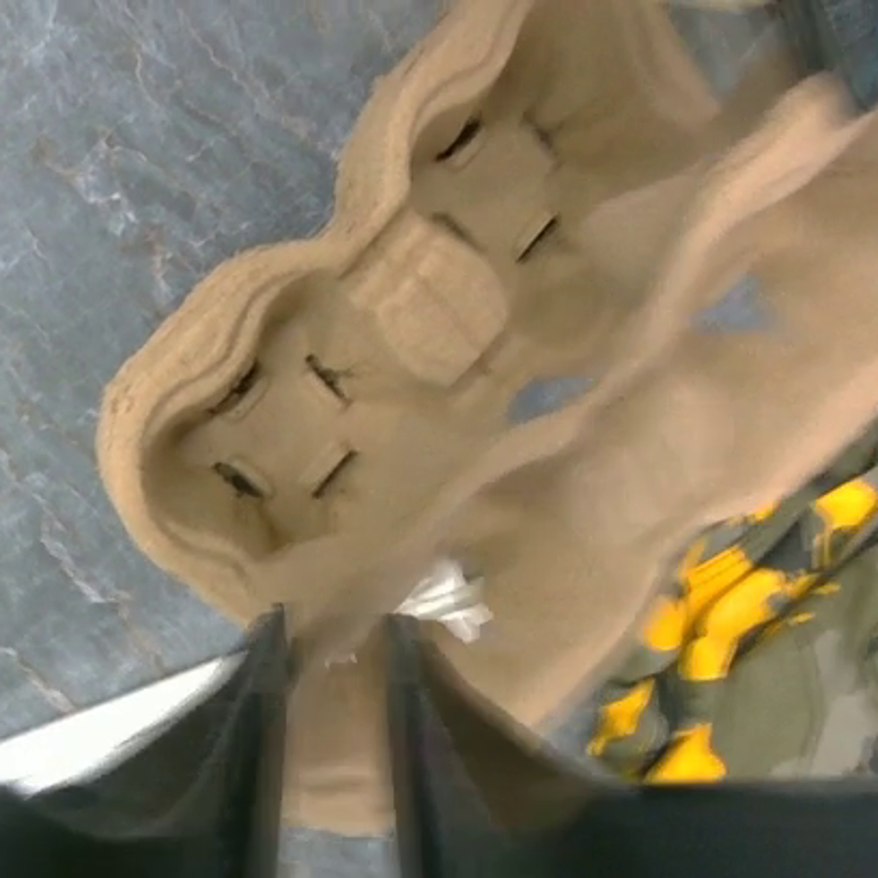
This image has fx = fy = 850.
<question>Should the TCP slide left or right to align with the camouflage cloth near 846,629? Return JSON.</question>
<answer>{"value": "right"}</answer>
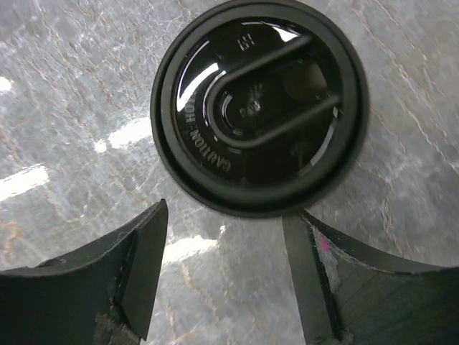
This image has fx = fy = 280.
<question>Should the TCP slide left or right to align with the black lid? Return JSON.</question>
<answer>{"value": "right"}</answer>
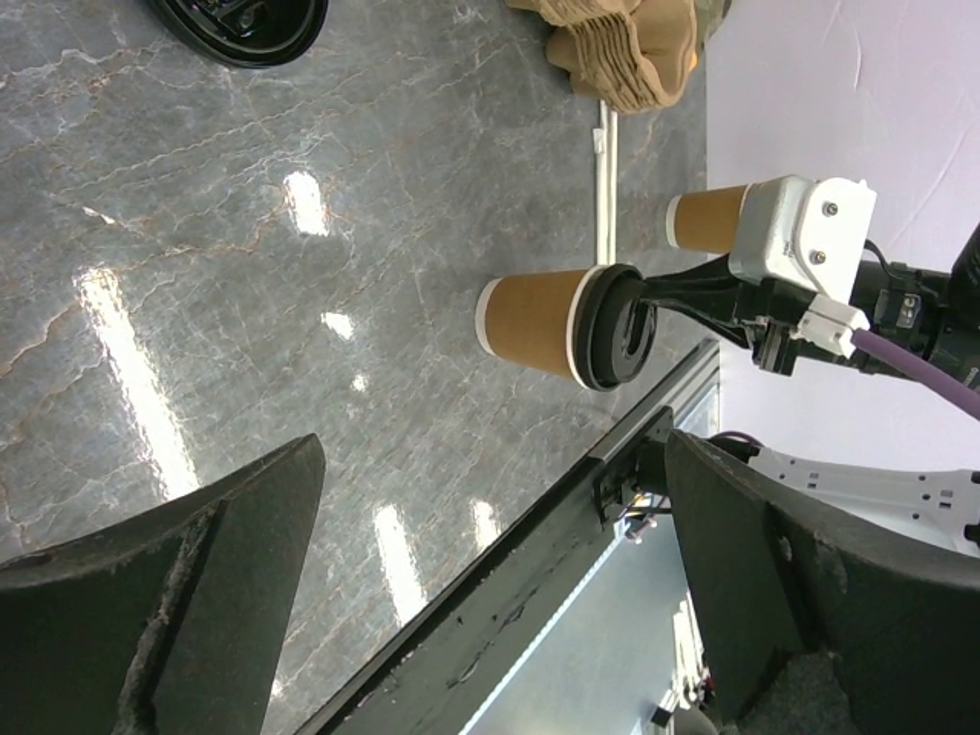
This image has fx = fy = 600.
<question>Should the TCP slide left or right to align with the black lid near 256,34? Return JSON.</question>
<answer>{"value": "left"}</answer>
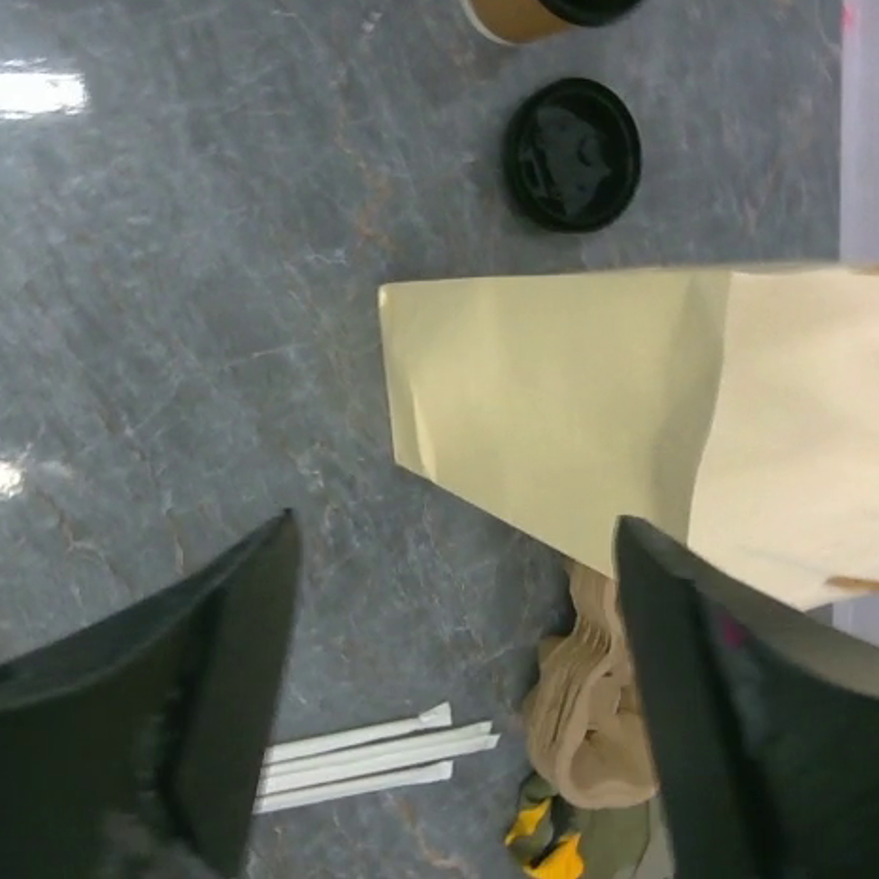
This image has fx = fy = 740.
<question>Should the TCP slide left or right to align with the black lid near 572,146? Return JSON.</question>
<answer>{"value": "right"}</answer>
